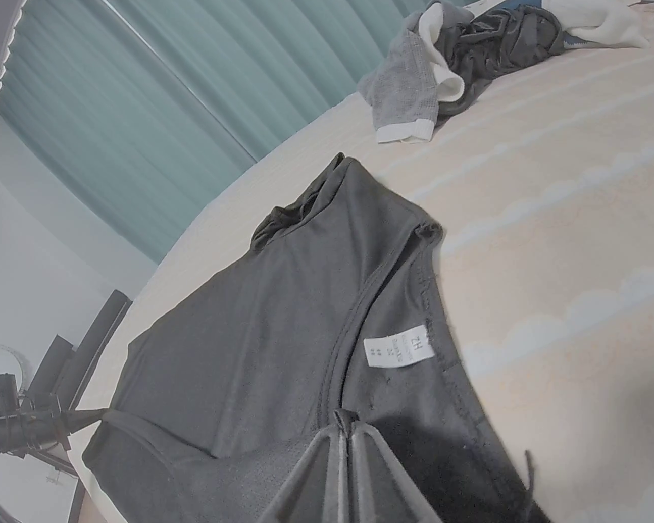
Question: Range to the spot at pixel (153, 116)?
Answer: The spot at pixel (153, 116) sits about 58.2 in away.

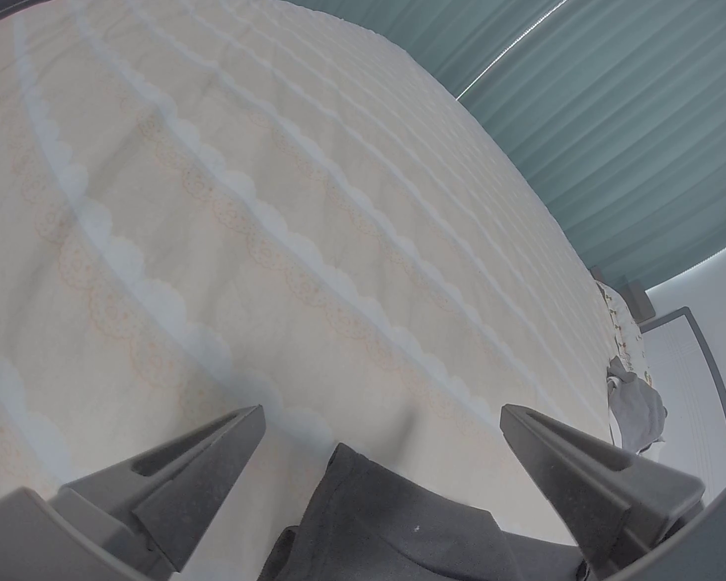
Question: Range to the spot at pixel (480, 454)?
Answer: The spot at pixel (480, 454) sits about 6.2 in away.

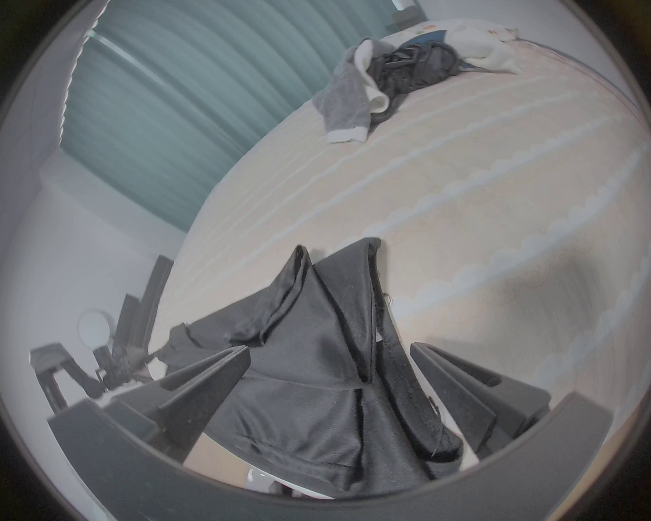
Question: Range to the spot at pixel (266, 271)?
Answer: The spot at pixel (266, 271) sits about 9.5 in away.

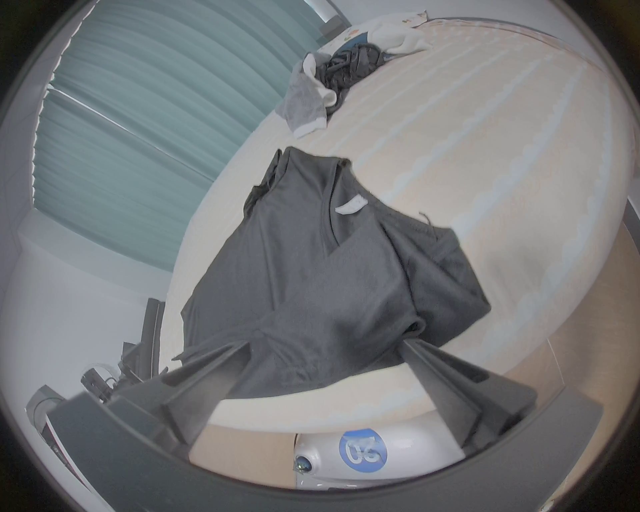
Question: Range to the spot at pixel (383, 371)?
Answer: The spot at pixel (383, 371) sits about 4.6 in away.

